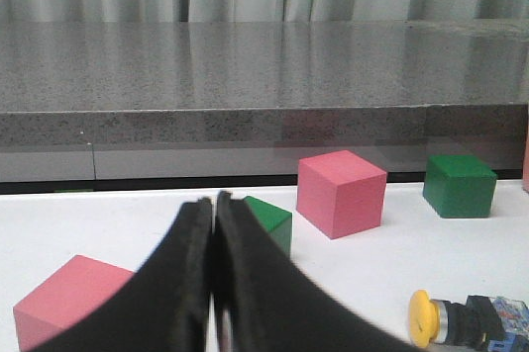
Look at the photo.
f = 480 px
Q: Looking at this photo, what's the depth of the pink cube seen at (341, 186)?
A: Maybe 45.1 centimeters.
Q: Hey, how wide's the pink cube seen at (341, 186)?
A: That'd be about 8.4 centimeters.
